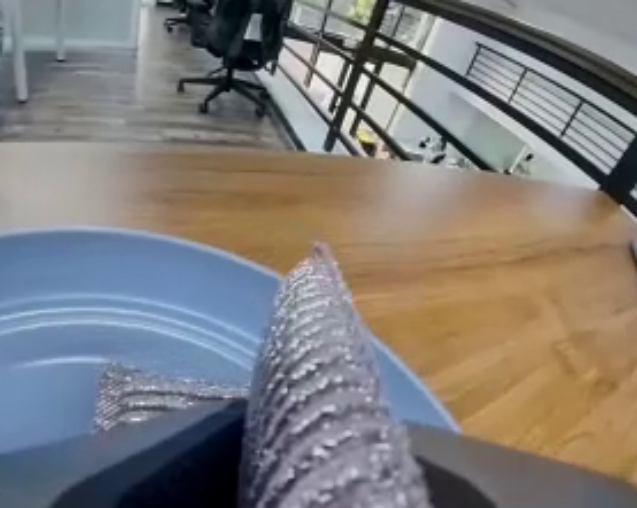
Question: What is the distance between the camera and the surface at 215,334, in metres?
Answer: The depth is 0.127m.

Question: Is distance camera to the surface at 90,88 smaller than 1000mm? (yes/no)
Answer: no

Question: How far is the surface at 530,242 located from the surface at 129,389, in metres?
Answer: Straight line: 0.330m.

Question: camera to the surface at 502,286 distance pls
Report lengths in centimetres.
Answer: It's roughly 23.5cm from the lens.

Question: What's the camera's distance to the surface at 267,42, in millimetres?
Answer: 1835mm from the camera.

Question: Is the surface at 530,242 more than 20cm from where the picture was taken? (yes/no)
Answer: yes

